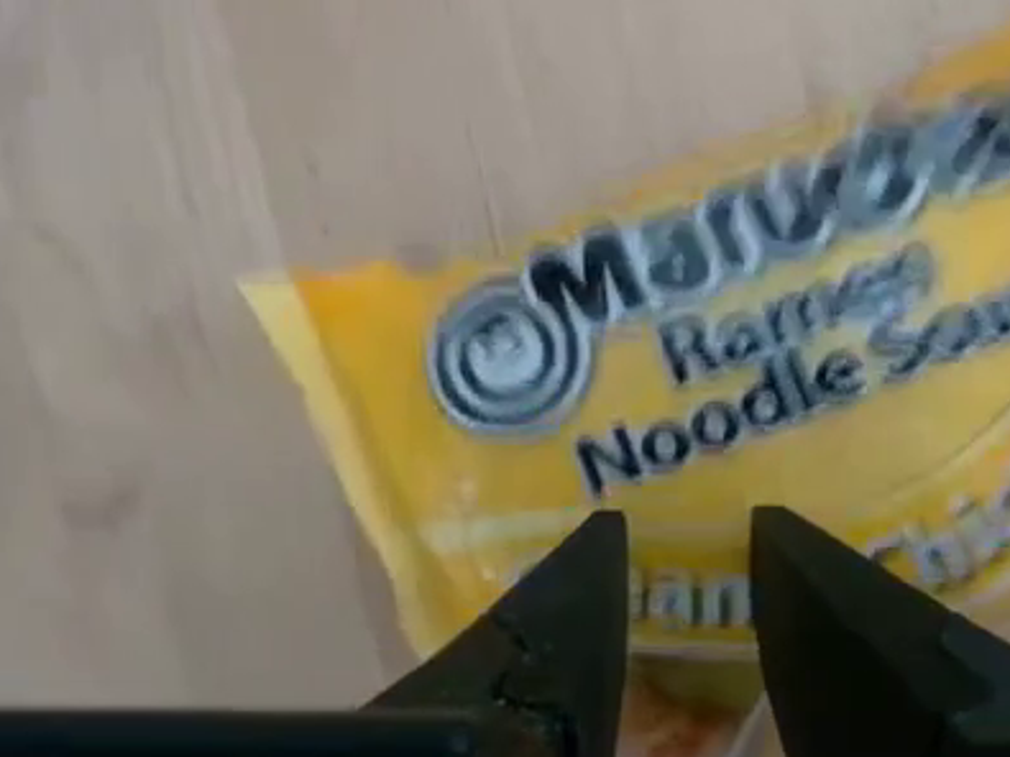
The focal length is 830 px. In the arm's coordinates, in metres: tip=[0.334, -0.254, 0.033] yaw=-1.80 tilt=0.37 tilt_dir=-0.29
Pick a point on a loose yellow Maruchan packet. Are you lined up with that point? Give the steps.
Loose yellow Maruchan packet: at (809, 420)
Going straight down, the gripper lands at: (682, 541)
Error right in the picture ≈ 0.017 m
Error up in the picture ≈ 0.016 m
Picture right, in the arm's axes = (cos(yaw), sin(yaw)) = (cos(-1.80), sin(-1.80)) = (-0.227, -0.974)
Picture up, in the arm's axes = (-sin(yaw), cos(yaw)) = (0.974, -0.227)
Move = error right × picture right + error up × picture up = 0.017 × (-0.227, -0.974) + 0.016 × (0.974, -0.227) = (0.012, -0.020) m
Target = tip + move = (0.334, -0.254) + (0.012, -0.020) = (0.346, -0.274) m
Length of the move = √(0.012² + (-0.020)²) = 0.023 m
Lined up (within 0.02 m)? 0.023 ≥ 0.02, so no
